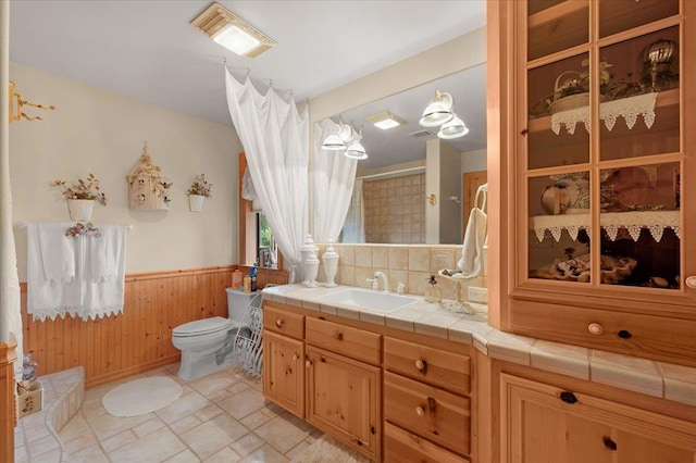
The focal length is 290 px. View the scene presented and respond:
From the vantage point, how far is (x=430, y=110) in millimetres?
1652

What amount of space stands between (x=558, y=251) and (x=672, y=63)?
0.70m

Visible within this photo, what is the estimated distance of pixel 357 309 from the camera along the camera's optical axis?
60.9 inches

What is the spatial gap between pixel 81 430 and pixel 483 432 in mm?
2402

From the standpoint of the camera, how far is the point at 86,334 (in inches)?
92.4

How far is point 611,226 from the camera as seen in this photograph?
102 cm

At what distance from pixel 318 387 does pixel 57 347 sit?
2.13 metres

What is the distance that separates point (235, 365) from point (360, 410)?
5.62ft

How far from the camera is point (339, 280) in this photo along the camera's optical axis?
234 cm

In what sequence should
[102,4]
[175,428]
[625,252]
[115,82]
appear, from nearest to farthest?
1. [625,252]
2. [102,4]
3. [175,428]
4. [115,82]

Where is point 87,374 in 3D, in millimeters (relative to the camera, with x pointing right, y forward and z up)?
(-2134, 2338, -1172)

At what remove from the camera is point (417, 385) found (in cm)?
132

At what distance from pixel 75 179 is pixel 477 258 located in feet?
9.95

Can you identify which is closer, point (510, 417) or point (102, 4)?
point (510, 417)

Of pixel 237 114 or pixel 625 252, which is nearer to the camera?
pixel 625 252

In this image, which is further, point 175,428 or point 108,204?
point 108,204

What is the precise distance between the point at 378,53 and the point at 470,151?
91 centimetres

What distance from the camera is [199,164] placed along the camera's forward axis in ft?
9.86

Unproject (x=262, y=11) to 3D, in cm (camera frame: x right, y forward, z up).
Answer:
(-47, 156, 120)

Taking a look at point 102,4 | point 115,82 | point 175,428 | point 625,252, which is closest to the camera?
point 625,252

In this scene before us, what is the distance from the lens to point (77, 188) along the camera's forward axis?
2.29 metres

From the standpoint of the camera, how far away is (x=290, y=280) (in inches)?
92.9

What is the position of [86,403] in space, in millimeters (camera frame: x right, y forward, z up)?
(-1944, 2121, -1281)
